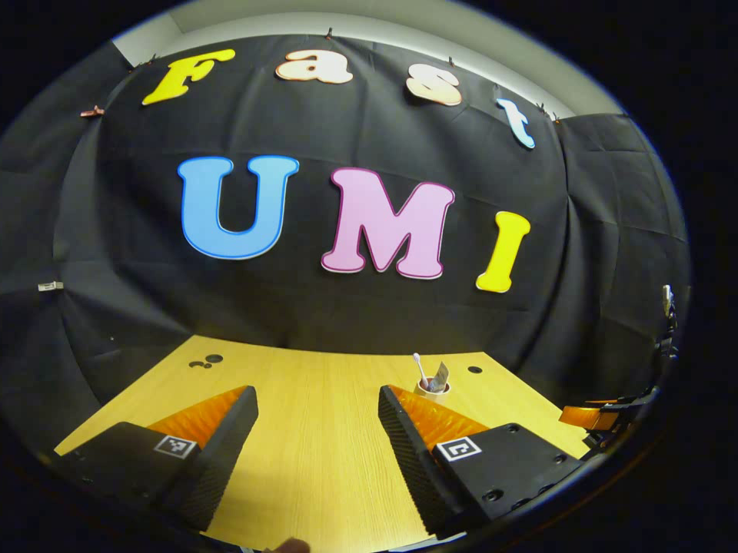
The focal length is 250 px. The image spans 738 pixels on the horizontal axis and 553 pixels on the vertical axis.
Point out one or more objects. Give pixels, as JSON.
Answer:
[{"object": "desktop", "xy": [322, 477]}]

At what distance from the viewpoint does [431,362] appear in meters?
0.740

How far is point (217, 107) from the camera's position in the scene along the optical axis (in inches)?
17.22

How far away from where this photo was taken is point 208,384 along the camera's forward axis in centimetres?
44.8

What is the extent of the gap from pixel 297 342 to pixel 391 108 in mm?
838

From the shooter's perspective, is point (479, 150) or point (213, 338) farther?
point (213, 338)

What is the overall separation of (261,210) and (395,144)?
0.407 meters

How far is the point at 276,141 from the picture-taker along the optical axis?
516 millimetres

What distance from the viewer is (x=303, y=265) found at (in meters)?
0.628

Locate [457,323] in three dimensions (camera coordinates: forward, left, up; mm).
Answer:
(757, -292, -170)

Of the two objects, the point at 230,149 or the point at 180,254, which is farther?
the point at 180,254

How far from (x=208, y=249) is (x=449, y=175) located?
0.704m

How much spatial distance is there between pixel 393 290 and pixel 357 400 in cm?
34.6

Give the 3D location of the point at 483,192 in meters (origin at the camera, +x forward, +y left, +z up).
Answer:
(0.644, -0.356, 0.280)

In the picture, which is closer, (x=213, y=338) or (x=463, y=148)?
(x=463, y=148)

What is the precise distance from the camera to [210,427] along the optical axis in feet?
0.232

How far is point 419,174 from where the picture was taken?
60.1 centimetres

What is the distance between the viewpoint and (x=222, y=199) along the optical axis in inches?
20.84
